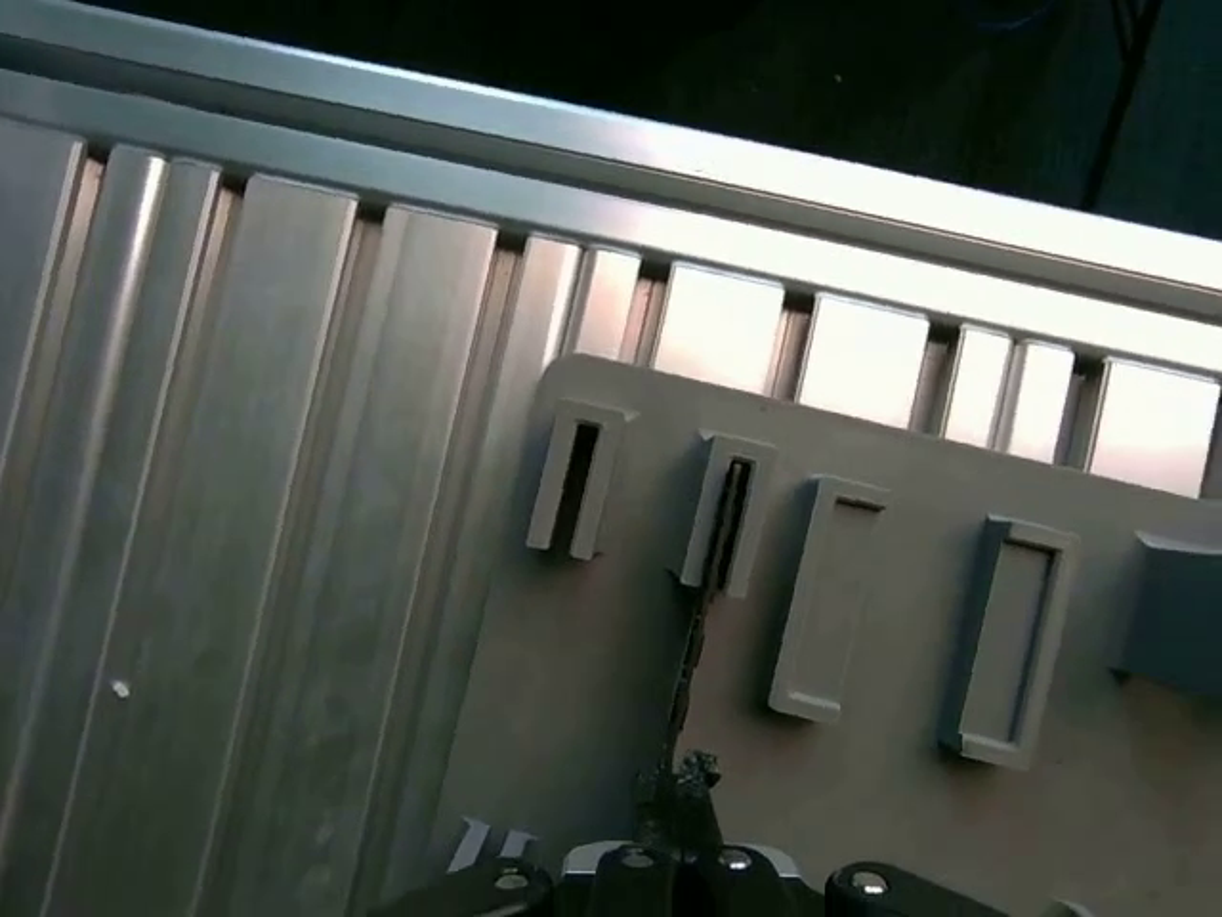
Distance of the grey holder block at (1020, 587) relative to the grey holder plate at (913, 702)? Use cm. Around 3.9 centimeters, point to point.
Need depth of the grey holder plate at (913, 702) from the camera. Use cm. It's about 19.3 centimeters away.
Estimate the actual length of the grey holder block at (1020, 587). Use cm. It comes to about 5.9 centimeters.
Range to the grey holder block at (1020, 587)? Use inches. Close to 7.2 inches.
